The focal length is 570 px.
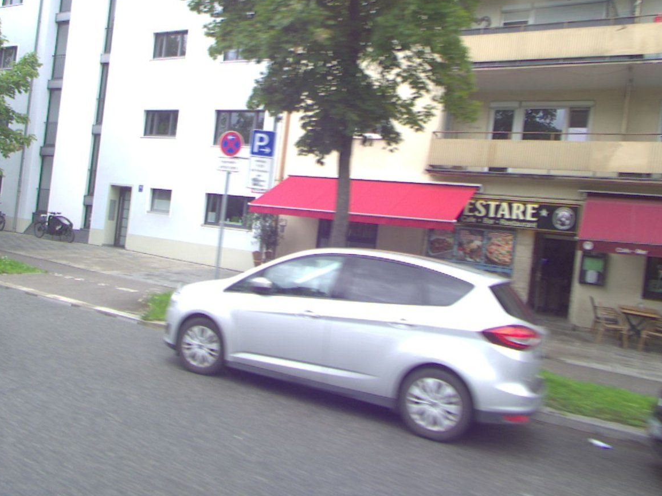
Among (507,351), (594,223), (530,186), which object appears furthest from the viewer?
(530,186)

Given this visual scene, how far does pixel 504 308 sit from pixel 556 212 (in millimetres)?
10716

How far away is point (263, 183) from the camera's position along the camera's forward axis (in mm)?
9275

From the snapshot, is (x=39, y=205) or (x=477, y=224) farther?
(x=39, y=205)

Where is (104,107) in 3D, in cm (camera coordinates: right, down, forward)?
(-907, -538, 2181)

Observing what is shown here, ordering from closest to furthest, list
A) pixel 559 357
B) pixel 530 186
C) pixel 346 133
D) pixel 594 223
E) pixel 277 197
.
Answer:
pixel 346 133, pixel 559 357, pixel 594 223, pixel 530 186, pixel 277 197

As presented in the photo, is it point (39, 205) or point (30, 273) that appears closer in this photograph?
point (30, 273)

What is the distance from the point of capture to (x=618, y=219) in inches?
519

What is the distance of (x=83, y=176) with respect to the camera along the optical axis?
74.8 ft

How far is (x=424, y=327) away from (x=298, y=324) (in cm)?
128

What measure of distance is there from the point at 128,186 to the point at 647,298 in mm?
17394

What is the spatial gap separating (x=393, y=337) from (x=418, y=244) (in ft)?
36.8

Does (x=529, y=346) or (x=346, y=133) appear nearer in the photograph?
(x=529, y=346)

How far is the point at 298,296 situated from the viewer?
19.1 ft

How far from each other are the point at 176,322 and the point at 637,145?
39.5ft

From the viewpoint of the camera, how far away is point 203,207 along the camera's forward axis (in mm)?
19733

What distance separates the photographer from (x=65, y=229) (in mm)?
21648

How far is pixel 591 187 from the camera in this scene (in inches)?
574

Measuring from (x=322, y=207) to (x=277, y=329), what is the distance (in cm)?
971

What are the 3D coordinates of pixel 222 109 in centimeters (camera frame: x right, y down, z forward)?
(-384, -469, 1957)

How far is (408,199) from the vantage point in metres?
15.4

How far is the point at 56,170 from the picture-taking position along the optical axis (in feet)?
77.2

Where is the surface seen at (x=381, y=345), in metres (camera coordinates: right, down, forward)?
(0.47, 0.88, 5.41)
